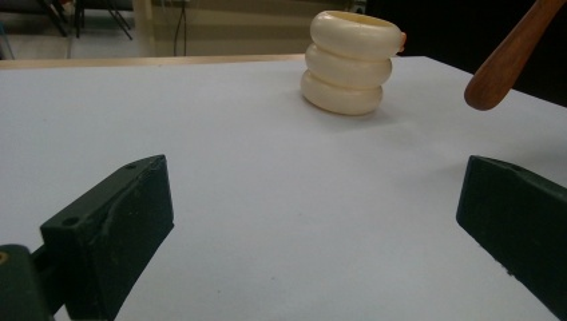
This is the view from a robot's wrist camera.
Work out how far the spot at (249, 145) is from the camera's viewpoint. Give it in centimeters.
26.8 cm
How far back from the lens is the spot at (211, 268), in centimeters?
16.1 cm
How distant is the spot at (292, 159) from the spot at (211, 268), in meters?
0.124 m
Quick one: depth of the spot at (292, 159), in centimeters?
25.8 cm
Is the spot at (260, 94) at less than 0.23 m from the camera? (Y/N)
N
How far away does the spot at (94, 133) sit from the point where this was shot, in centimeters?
24.9 cm
